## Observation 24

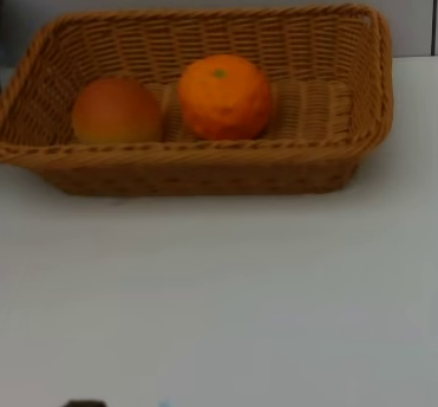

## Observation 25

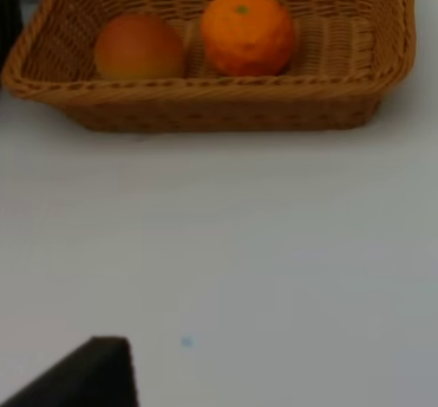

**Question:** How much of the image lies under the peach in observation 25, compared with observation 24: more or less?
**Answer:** More.

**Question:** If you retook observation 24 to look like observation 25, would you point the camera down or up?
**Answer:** Down.

